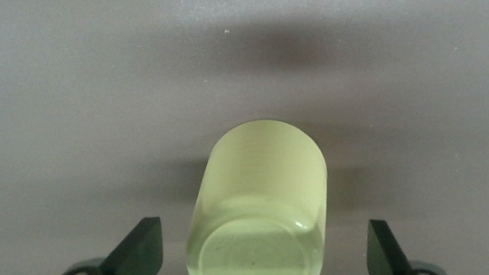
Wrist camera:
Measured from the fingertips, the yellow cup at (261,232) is thirty-one millimetres away.
